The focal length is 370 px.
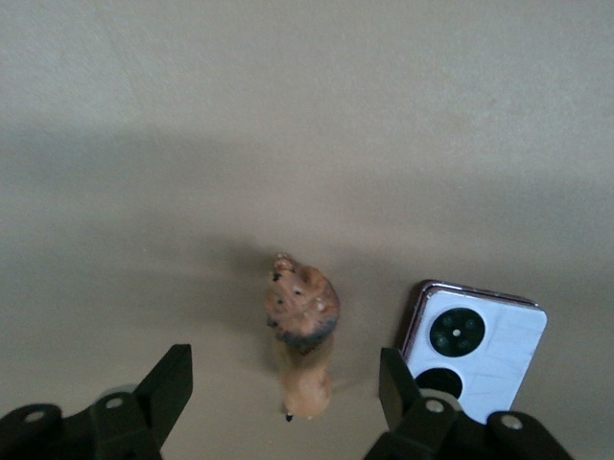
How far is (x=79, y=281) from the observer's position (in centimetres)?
21.7

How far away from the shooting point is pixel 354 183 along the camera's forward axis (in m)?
0.20

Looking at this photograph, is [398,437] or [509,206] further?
[509,206]

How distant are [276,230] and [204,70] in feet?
0.30

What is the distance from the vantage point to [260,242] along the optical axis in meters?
0.21

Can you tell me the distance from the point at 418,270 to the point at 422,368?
0.06m

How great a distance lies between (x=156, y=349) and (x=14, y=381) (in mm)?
96

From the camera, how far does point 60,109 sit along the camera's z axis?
192mm

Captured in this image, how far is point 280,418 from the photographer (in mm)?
244

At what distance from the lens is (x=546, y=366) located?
0.23 metres

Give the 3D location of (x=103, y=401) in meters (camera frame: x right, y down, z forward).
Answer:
(-0.061, 0.050, 0.109)

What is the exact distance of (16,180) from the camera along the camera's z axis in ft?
0.66

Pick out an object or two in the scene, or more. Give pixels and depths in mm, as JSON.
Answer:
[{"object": "lion statue", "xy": [302, 346], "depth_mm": 153}, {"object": "lilac phone", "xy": [475, 350], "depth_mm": 211}]

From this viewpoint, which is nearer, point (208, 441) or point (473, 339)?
point (473, 339)

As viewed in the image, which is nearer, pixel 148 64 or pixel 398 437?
pixel 398 437

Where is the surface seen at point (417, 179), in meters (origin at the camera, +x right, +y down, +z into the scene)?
(0.059, -0.030, 0.202)

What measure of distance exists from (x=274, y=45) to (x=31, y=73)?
12.4 centimetres

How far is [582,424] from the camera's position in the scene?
0.25 metres
